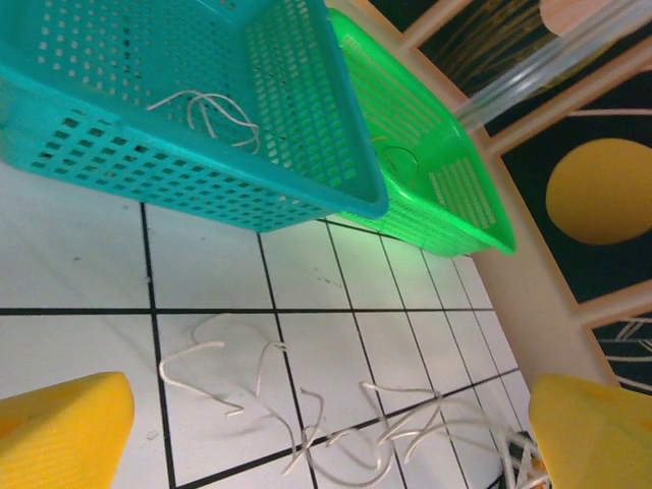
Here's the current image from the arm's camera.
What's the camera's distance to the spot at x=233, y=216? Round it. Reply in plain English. 30 centimetres.
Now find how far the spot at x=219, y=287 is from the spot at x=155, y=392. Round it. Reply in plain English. About 9 centimetres.
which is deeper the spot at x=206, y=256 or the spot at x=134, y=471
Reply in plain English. Farther: the spot at x=206, y=256
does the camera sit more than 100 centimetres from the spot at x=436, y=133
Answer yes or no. no
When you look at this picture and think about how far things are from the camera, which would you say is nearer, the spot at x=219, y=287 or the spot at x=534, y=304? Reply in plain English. Going with the spot at x=219, y=287.
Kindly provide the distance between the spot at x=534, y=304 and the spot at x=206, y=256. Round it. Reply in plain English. About 62 centimetres, straight-line.
